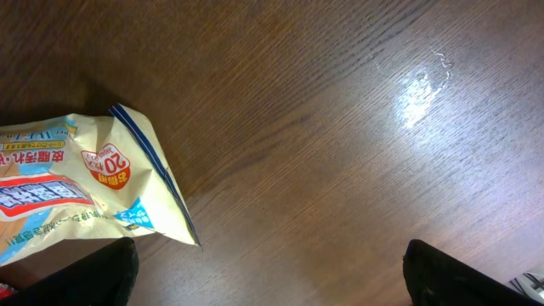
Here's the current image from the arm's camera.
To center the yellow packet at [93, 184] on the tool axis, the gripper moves 4.8 inches left and 1.1 inches down.
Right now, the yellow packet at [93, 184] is 6.1 inches from the gripper tips.
